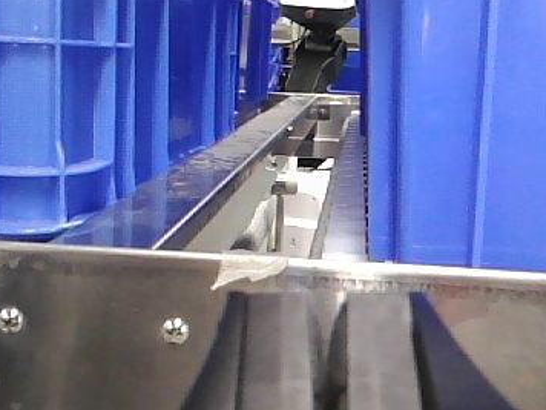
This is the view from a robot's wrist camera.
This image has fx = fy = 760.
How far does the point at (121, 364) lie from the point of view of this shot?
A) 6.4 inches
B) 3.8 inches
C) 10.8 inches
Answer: C) 10.8 inches
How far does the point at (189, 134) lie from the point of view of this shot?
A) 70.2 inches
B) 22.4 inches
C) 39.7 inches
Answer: B) 22.4 inches
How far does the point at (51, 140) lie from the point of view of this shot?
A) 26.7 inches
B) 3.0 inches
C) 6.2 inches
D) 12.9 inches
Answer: D) 12.9 inches
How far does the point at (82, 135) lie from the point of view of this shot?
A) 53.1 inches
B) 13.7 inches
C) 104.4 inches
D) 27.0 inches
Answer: B) 13.7 inches
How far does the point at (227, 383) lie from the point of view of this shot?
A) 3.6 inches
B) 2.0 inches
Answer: A) 3.6 inches
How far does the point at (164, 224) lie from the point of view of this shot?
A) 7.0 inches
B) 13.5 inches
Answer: B) 13.5 inches
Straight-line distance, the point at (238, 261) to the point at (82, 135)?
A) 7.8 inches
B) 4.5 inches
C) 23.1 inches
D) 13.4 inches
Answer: B) 4.5 inches
